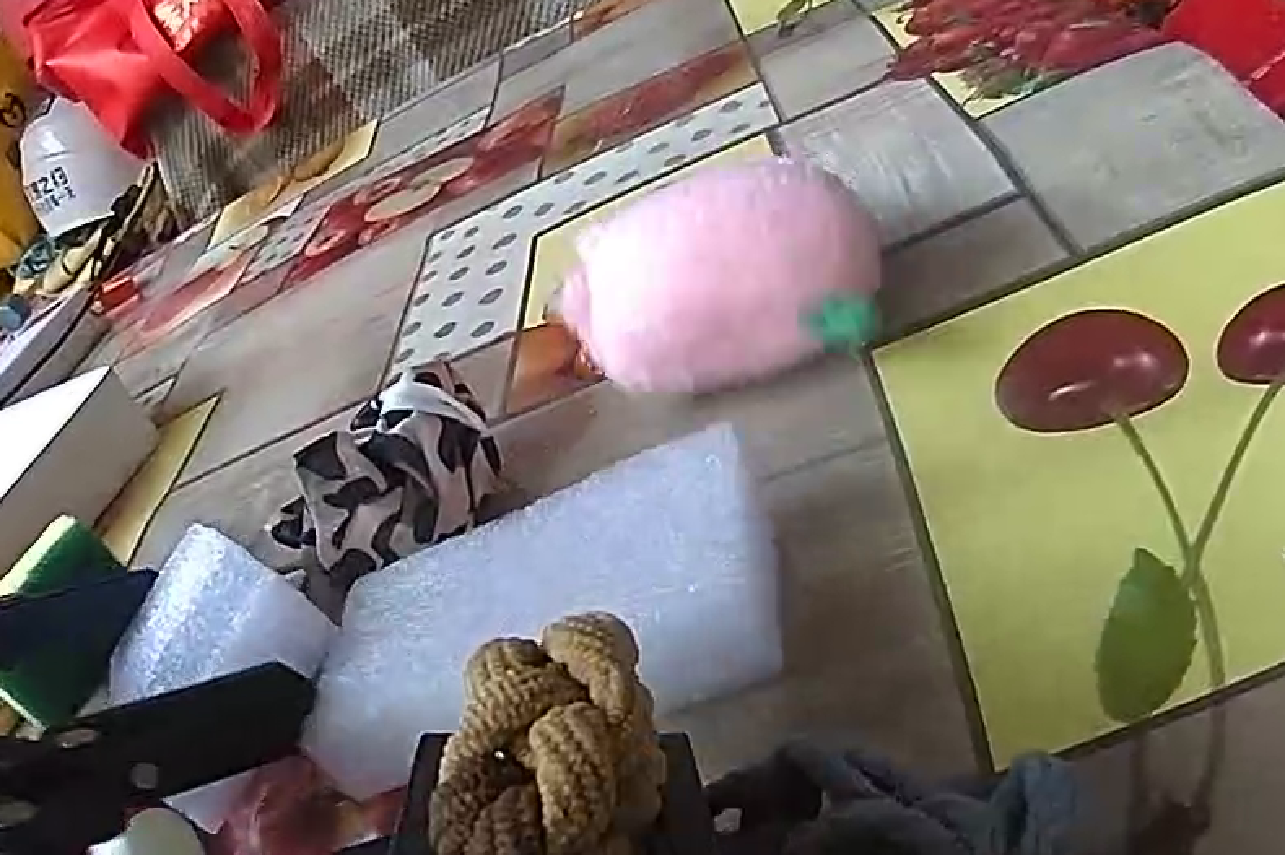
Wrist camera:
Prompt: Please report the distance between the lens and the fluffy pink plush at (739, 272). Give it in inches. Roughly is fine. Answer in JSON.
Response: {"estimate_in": 8}

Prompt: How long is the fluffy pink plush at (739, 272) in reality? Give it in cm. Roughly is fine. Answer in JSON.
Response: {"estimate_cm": 8}

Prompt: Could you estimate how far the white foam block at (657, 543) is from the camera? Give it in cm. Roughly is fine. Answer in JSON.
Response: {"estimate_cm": 17}

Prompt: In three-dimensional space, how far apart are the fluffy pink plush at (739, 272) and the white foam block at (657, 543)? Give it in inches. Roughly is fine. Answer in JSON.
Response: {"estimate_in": 3}

